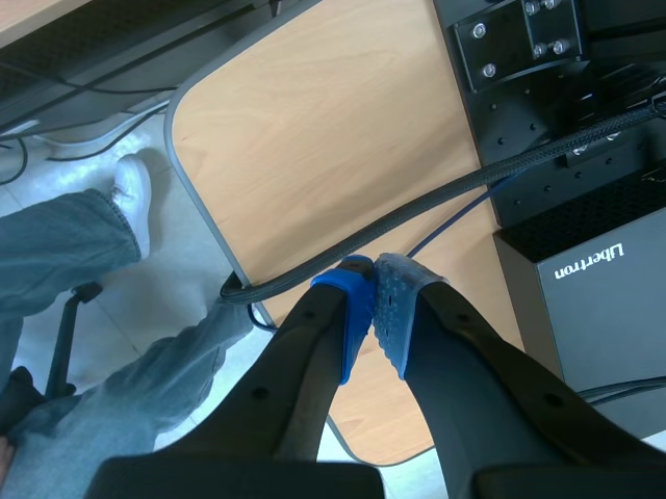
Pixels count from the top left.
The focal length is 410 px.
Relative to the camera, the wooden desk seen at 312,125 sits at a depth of 0.34 metres.
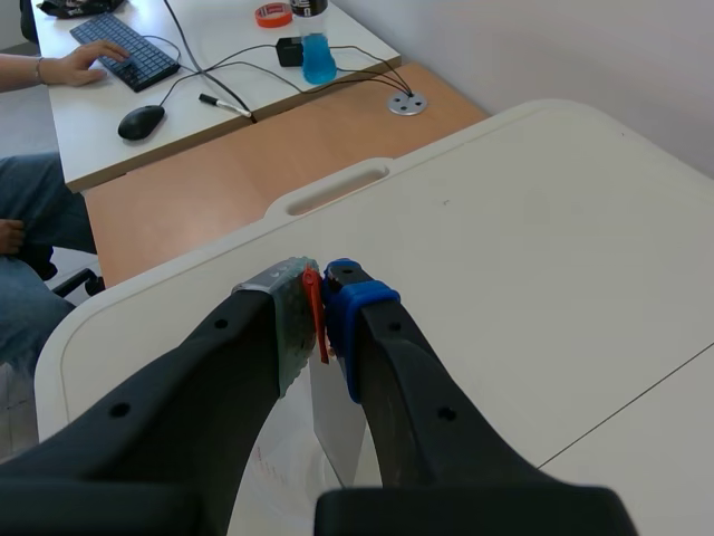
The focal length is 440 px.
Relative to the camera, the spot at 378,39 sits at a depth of 0.96 metres.
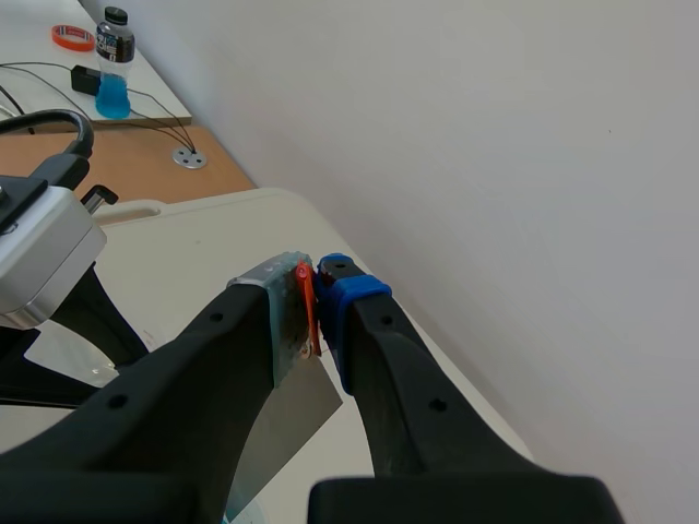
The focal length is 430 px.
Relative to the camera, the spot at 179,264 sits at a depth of 0.50 metres.
